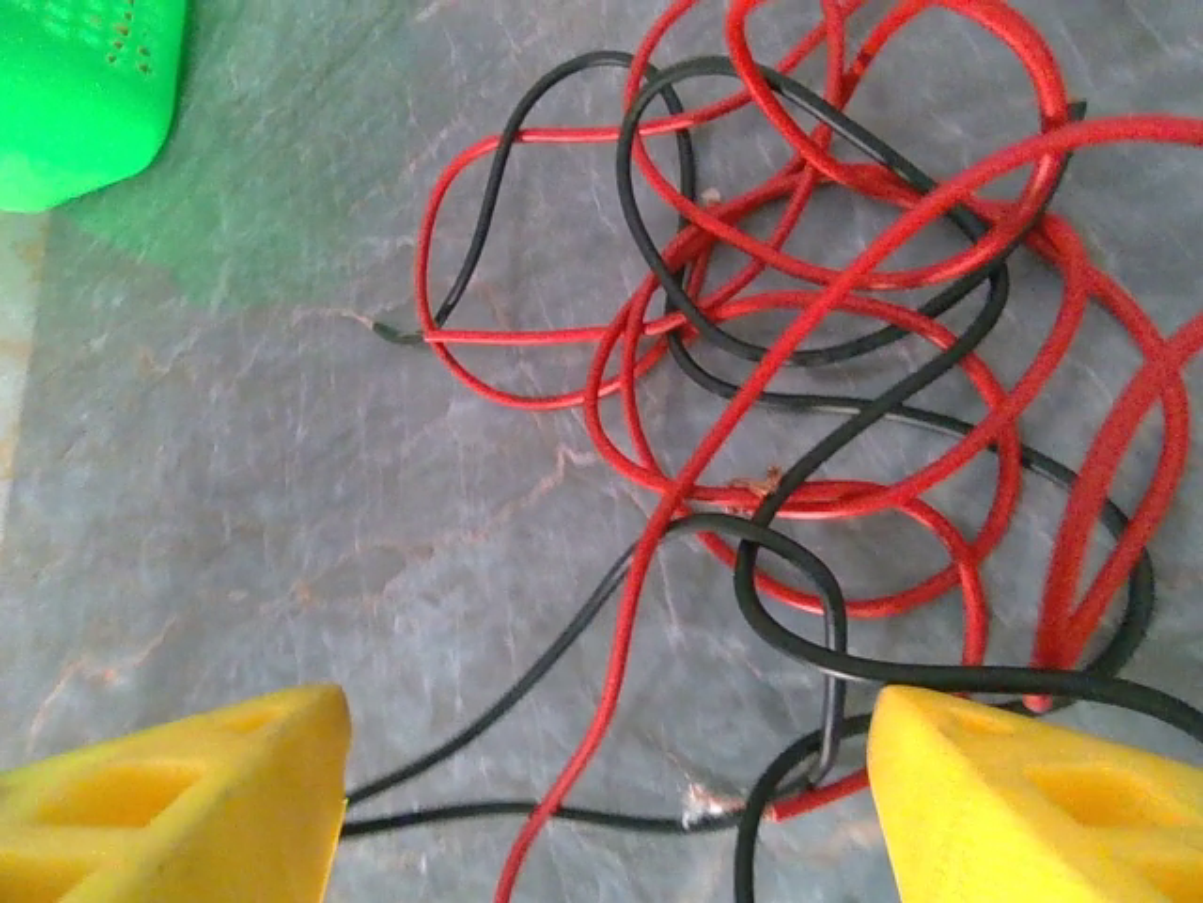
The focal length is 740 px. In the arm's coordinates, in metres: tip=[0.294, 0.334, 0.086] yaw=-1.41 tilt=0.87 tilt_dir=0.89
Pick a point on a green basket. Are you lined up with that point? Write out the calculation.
Green basket: pixel (89, 66)
Spot straight below the gripper: (819, 664)
Offset right in the image: about -0.289 m
Offset up in the image: about 0.228 m
Image right, in the arm's axes = (cos(yaw), sin(yaw)) = (cos(-1.41), sin(-1.41)) = (0.160, -0.987)
Image up, in the arm's axes = (-sin(yaw), cos(yaw)) = (0.987, 0.160)
Move = offset right * image right + offset up * image up = -0.289 * (0.160, -0.987) + 0.228 * (0.987, 0.160) = (0.179, 0.322) m
New position = tip + move = (0.294, 0.334) + (0.179, 0.322) = (0.473, 0.656) m
Distance to move = sqrt(0.179^2 + 0.322^2) = 0.368 m
Lined up (within 0.02 m)? 0.368 >= 0.02, so no
